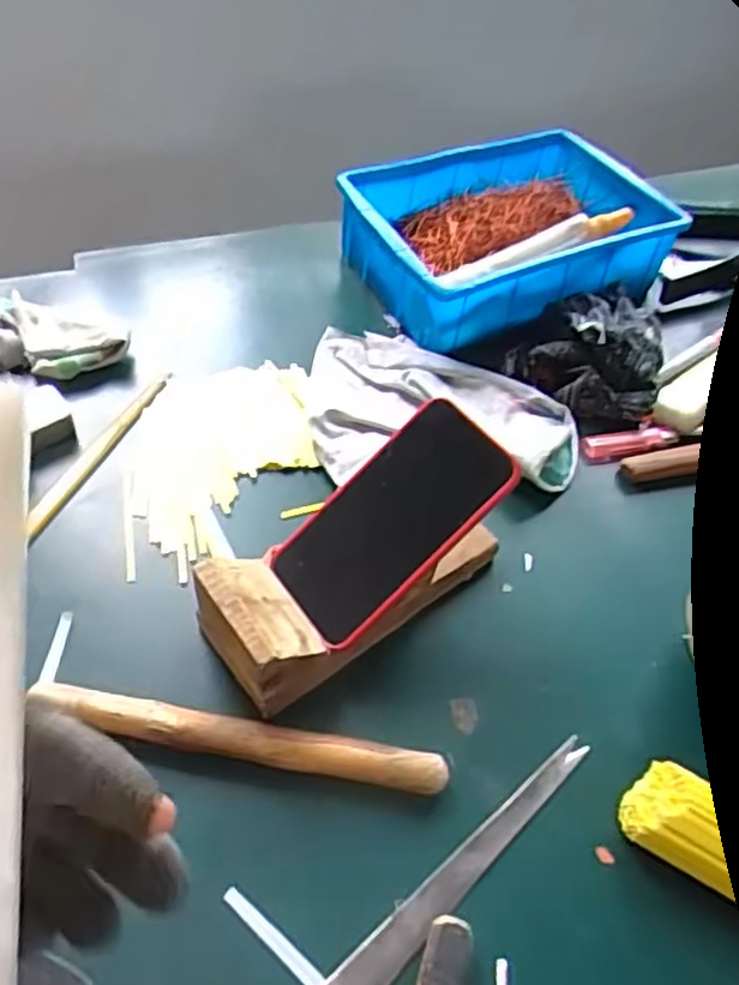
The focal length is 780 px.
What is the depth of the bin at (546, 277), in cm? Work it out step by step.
Opposite edges: (354, 271), (677, 205)
Actual size across the line of sight ~ 33.5 cm
Size in pixels = sqrt((677 - 354)**2 + (271 - 205)**2) = 330 px
Depth = focal length * actual size / size in pixels = 780 * 33.5 / 330 = 79.2 cm
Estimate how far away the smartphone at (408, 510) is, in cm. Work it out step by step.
Opposite edges: (300, 610), (487, 433)
Actual size across the line of sight ~ 16.5 cm
Size in pixels = sqrt((487 - 300)**2 + (610 - 433)**2) = 257 px
Depth = focal length * actual size / size in pixels = 780 * 16.5 / 257 = 50.1 cm
